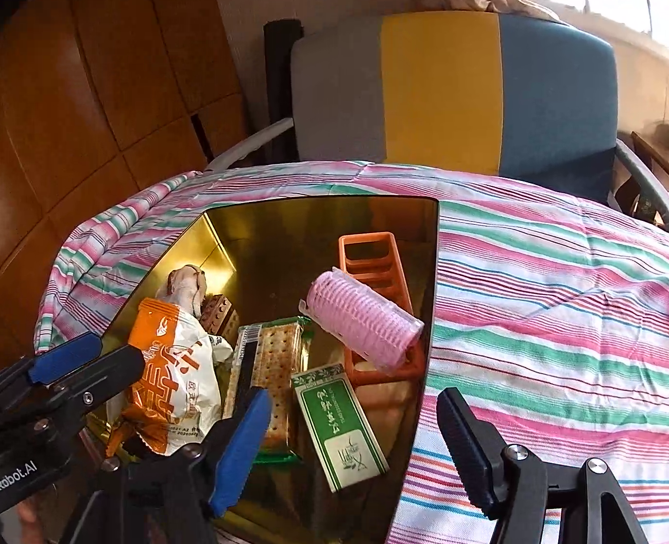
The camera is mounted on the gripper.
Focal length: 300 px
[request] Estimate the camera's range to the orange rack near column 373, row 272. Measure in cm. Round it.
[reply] About 25 centimetres
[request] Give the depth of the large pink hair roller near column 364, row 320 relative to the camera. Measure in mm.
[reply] About 153 millimetres
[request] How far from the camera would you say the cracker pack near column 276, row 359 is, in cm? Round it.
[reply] About 18 centimetres
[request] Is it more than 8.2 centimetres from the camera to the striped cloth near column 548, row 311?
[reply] Yes
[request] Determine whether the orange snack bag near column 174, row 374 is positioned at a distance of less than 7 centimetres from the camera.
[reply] No
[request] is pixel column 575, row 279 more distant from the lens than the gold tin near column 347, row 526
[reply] Yes
